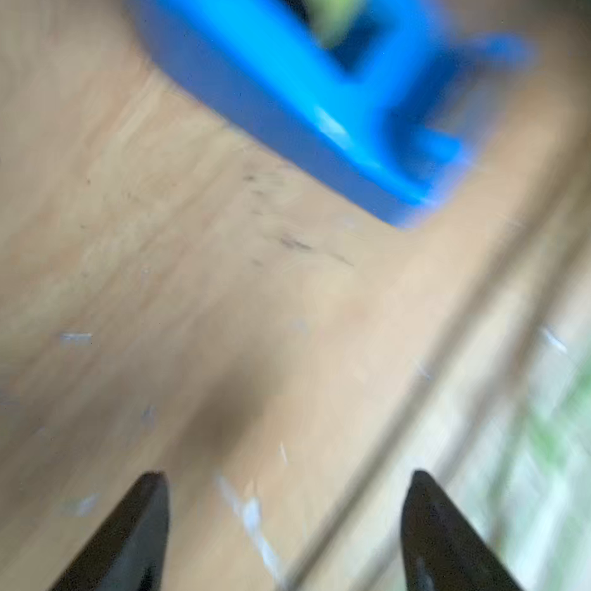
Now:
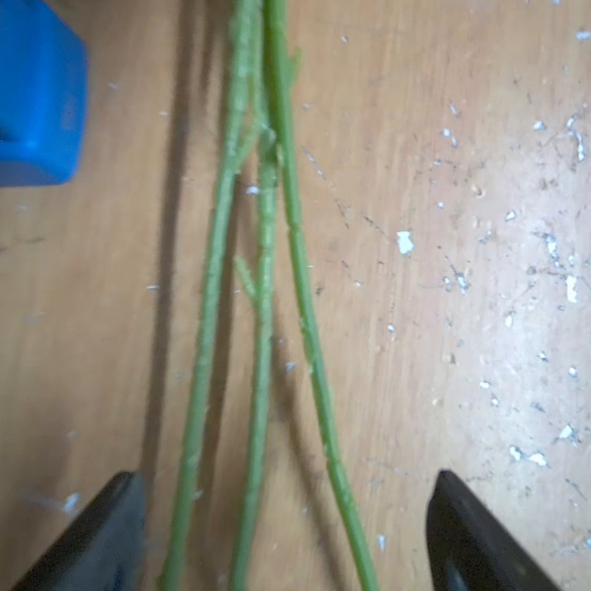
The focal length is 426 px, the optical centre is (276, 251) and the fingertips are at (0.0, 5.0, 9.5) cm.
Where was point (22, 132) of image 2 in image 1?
[436, 191]
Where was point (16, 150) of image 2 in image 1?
[416, 197]
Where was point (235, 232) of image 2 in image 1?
[518, 369]
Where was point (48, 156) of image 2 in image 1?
[421, 212]
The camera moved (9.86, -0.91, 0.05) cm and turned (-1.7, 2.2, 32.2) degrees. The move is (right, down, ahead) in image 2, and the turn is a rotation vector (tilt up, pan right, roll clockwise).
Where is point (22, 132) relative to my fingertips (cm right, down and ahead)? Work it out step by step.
Same point in image 1: (436, 191)
Lens distortion: small
Without the rotation = (436, 191) rotated by (1.7, -2.2, -32.2) degrees = (360, 108)
Disparity in x = 360 - 22 = 338 px
Pixels from centre = 360 - 276 = 84 px
Depth = (focal length × move right - pixels from centre × move ahead) / disparity = (426 × 9.86 - 84 × 0.05) / 338 = (4200.36 - 4.2) / 338 = 4196.16 / 338 = 12.4 cm
Right of the camera ≈ -7.4 cm
Down from the camera ≈ -3.2 cm
From the fingertips = (right, down, depth) - fingertips = (-7.4, -3.2, 12.4) - (0.0, 5.0, 9.5) = (-7.4, -8.2, 2.9) cm
If I closed now, would that point be between the fingertips? no
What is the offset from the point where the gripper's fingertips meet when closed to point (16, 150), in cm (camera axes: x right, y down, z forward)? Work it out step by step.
Same point in image 1: (416, 197)
Lens distortion: small
Without the rotation = (416, 197) rotated by (1.7, -2.2, -32.2) degrees = (346, 124)
Disparity in x = 346 - 16 = 330 px
Pixels from centre = 346 - 276 = 70 px
Depth = (focal length × move right - pixels from centre × move ahead) / disparity = (426 × 9.86 - 70 × 0.05) / 330 = (4200.36 - 3.5) / 330 = 4196.86 / 330 = 12.7 cm
Right of the camera ≈ -7.8 cm
Down from the camera ≈ -2.8 cm
From the fingertips = (right, down, depth) - fingertips = (-7.8, -2.8, 12.7) - (0.0, 5.0, 9.5) = (-7.8, -7.8, 3.2) cm
If I closed now, would that point be between the fingertips? no
